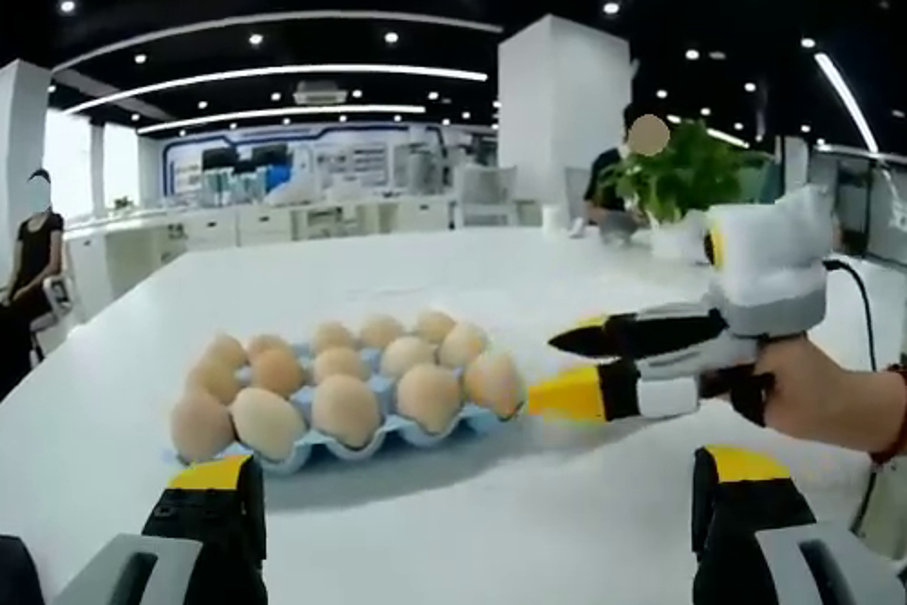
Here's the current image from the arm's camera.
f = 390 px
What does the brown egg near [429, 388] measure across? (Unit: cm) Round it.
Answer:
I'd estimate 4 centimetres.
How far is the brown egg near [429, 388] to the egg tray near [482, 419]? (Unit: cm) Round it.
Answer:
I get 4 centimetres.
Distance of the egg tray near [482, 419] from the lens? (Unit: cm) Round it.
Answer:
Estimated at 23 centimetres.
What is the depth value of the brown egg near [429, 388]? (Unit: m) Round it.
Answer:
0.22 metres or so.
